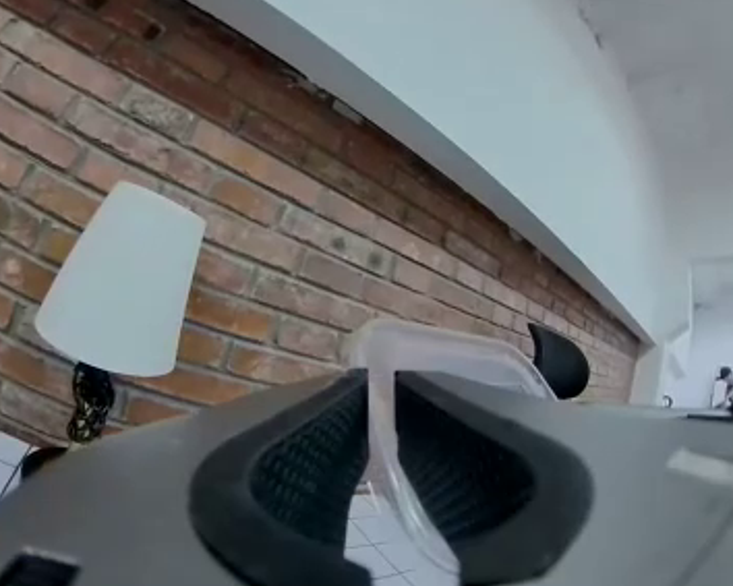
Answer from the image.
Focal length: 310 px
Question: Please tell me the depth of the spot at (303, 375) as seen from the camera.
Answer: 0.547 meters

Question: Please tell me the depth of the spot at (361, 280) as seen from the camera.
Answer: 0.594 meters

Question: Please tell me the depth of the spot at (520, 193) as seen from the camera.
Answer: 0.636 meters

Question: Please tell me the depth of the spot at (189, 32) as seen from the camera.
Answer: 0.358 meters

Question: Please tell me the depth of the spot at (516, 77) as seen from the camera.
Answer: 0.626 meters

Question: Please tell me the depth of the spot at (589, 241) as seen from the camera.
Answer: 0.885 meters

